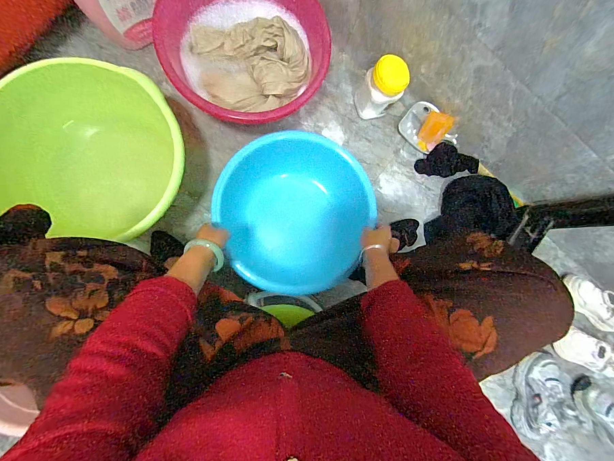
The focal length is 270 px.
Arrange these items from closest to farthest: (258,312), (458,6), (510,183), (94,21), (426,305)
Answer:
1. (426,305)
2. (258,312)
3. (458,6)
4. (94,21)
5. (510,183)

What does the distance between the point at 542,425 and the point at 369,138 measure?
95.1cm

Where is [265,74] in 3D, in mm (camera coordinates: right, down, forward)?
(-97, -361, 632)

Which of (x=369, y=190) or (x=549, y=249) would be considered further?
(x=549, y=249)

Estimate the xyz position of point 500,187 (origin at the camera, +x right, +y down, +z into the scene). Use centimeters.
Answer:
(56.3, -12.5, 79.1)

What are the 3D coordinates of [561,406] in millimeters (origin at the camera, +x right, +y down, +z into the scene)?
(690, 479, 738)

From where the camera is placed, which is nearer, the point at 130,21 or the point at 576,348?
the point at 130,21

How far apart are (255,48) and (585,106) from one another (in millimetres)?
687

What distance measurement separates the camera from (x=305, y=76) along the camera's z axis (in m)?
0.68

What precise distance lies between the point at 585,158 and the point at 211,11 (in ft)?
3.01

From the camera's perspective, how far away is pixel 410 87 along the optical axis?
72.5 cm

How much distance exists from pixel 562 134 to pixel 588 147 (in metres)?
0.05

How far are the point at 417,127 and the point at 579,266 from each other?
682 mm

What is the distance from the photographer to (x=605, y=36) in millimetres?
412

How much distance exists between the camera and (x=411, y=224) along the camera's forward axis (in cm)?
71.1

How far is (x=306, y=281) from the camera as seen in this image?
683mm

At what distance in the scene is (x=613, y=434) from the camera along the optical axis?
0.80 metres

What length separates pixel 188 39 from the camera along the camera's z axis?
0.65 metres

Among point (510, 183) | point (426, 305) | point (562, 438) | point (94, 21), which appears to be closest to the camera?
point (426, 305)

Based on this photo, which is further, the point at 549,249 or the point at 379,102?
the point at 549,249

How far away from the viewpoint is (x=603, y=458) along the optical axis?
86.9cm

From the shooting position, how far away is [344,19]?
69.4 centimetres

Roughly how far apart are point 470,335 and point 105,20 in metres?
0.92
